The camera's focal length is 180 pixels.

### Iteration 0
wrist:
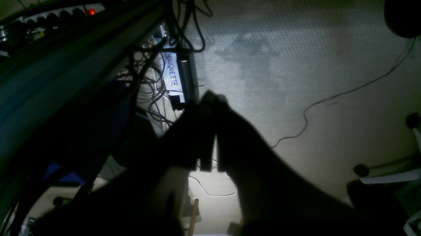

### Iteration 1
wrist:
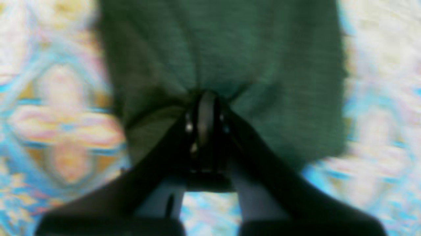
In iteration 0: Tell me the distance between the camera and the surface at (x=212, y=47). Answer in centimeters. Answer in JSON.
{"result_cm": 64.2}
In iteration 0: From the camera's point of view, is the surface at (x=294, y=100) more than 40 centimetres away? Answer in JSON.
{"result": true}
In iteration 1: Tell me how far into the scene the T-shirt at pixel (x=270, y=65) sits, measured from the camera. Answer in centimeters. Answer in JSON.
{"result_cm": 12.8}
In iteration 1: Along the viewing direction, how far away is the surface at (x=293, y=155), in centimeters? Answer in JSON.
{"result_cm": 14.1}
